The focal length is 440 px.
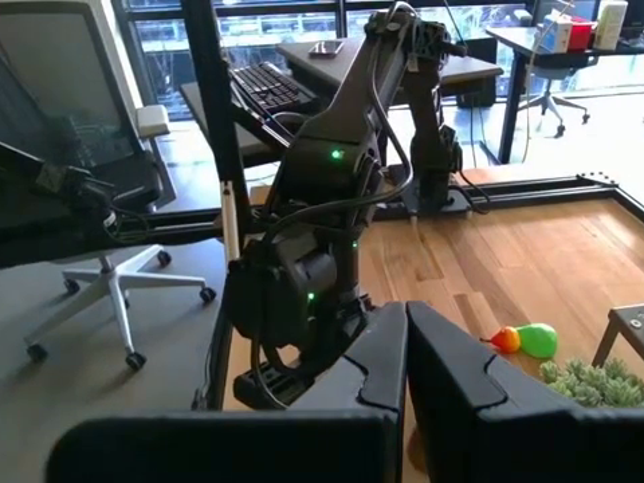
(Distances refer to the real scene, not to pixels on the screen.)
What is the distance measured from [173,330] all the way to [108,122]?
2.723ft

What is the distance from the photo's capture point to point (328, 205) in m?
0.33

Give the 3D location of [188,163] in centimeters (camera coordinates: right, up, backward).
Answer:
(-91.4, 54.6, -312.6)

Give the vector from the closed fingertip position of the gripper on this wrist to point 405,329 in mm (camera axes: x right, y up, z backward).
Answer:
(-6, 1, 22)

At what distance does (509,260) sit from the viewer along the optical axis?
0.68 m

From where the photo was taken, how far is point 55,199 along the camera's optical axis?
770 mm

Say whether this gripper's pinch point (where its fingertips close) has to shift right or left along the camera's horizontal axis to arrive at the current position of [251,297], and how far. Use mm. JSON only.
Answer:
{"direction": "left", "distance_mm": 69}

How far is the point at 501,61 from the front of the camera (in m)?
3.38

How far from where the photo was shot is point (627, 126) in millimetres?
3296

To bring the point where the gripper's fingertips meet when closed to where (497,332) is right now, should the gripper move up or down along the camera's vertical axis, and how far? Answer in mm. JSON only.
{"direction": "down", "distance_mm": 103}

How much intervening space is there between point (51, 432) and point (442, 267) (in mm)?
1433

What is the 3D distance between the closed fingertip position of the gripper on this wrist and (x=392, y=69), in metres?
0.35

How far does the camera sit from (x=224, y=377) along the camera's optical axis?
544 mm

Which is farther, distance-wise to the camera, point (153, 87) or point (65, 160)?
point (153, 87)

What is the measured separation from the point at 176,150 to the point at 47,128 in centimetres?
164.8

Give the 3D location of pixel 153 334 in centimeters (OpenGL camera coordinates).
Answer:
(-65.9, -36.9, -179.7)

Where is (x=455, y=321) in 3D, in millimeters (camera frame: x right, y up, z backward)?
(185, -110, -582)

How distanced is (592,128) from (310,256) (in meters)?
3.87

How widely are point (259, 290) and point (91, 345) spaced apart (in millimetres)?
1747

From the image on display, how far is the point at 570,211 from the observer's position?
0.78 m

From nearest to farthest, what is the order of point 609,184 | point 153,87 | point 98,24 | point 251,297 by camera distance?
point 251,297
point 609,184
point 98,24
point 153,87

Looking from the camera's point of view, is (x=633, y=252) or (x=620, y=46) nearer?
(x=633, y=252)

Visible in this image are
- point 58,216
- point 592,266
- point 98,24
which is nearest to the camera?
point 592,266

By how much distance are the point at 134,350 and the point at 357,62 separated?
1557 mm

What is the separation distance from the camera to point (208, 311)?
188.1 centimetres

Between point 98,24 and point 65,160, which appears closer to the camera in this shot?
point 98,24

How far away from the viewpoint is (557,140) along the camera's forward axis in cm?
316.9
